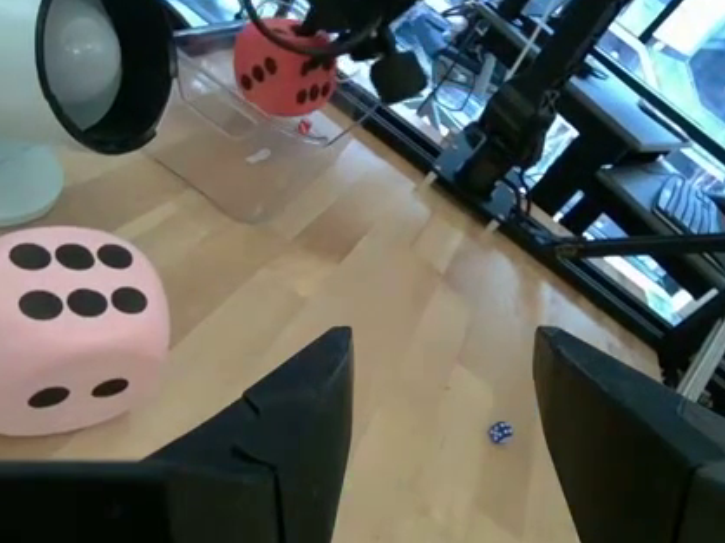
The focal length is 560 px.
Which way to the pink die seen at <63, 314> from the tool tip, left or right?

The pink die seen at <63, 314>? left.

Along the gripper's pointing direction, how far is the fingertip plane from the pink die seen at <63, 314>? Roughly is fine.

Around 15 centimeters forward.

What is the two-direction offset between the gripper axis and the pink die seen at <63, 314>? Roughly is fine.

Move 17 centimeters left and 7 centimeters down.

